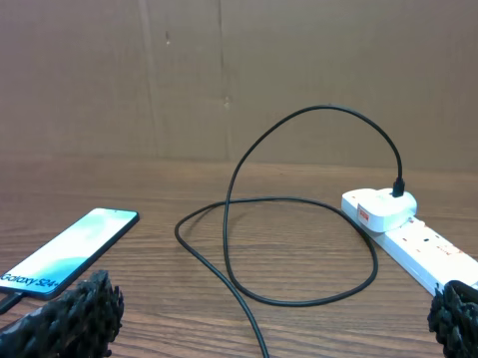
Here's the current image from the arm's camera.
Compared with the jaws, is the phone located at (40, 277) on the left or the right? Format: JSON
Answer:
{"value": "left"}
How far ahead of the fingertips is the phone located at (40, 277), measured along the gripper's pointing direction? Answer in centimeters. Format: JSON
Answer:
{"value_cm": 19.5}
